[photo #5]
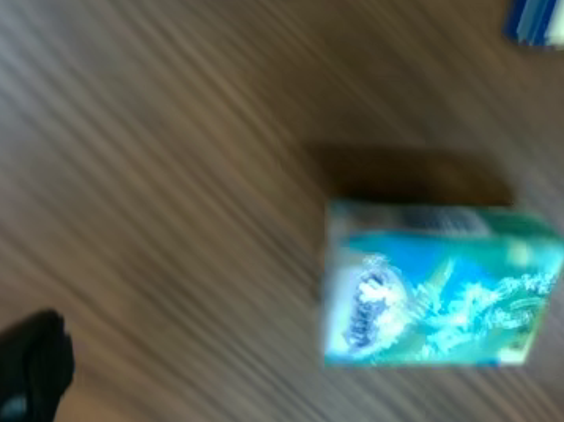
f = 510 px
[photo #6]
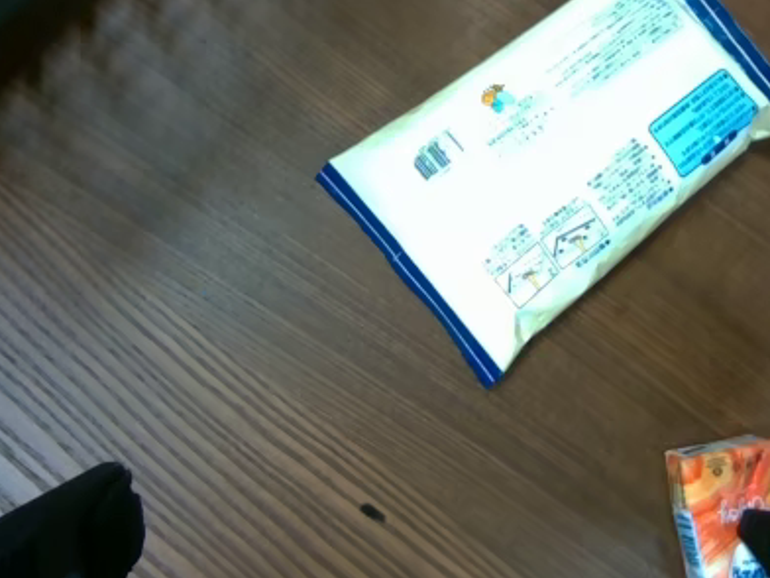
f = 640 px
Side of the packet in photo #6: right.
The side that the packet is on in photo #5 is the right.
